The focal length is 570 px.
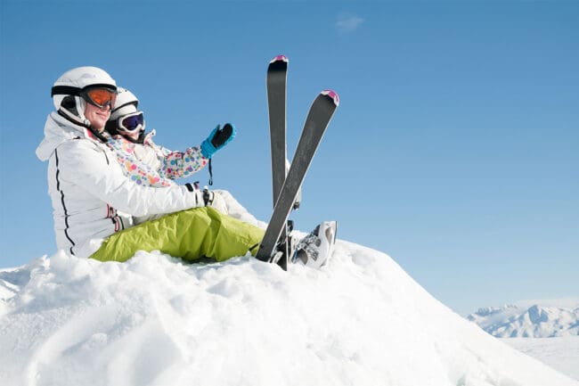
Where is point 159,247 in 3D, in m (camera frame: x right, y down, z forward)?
(-1.18, 0.50, 5.16)

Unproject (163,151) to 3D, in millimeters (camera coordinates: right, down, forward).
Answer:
(-1554, -516, 6984)

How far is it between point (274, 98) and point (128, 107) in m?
1.95

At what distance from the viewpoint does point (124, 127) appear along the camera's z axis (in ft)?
20.5

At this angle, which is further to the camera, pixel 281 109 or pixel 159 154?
pixel 159 154

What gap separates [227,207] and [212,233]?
88cm

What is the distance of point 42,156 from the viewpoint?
531cm

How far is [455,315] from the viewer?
6840mm

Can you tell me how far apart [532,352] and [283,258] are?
10556mm

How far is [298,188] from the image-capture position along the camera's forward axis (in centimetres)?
501

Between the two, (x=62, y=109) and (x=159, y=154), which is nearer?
(x=62, y=109)

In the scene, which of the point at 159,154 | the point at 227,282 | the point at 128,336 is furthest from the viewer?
the point at 159,154

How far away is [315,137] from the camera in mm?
4891

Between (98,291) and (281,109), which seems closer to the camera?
(98,291)

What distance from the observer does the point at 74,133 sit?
16.9ft

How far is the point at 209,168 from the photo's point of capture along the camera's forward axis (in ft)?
21.2

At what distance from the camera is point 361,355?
14.7 feet

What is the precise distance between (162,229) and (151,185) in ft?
1.73

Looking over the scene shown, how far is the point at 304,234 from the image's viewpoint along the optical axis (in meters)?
6.94

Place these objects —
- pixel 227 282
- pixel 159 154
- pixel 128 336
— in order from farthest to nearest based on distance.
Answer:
pixel 159 154 > pixel 227 282 > pixel 128 336

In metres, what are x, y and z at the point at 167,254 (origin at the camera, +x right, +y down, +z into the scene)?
(-1.13, 0.57, 5.21)

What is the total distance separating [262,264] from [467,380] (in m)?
2.18

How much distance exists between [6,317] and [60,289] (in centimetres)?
42
